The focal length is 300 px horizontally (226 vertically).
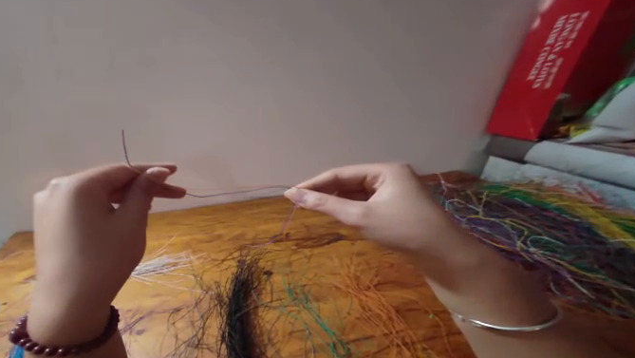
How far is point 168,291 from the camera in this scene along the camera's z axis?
412 millimetres

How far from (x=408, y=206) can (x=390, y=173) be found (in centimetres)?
3.6

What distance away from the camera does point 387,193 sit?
23.4cm

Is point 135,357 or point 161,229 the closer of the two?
point 135,357

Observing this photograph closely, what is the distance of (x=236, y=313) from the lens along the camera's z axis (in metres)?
0.367

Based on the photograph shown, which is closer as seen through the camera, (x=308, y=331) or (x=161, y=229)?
(x=308, y=331)

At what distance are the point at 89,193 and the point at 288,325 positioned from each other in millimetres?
345

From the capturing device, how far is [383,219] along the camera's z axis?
8.43 inches

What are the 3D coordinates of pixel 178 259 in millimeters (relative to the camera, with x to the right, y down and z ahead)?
(-252, 190, 497)

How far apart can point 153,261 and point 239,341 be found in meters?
0.274

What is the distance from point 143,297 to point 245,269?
0.598 ft

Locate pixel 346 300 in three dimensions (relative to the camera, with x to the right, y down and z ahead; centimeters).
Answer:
(4.8, 22.9, 42.3)

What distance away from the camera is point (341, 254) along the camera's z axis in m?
0.529

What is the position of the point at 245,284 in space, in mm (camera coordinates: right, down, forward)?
(-106, 216, 432)

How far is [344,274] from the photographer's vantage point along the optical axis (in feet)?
1.578

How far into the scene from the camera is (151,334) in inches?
12.63

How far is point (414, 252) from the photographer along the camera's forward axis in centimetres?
21.5

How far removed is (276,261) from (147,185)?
0.384m

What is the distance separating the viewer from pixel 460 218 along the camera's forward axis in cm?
56.2

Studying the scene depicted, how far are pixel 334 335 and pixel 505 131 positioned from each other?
780mm
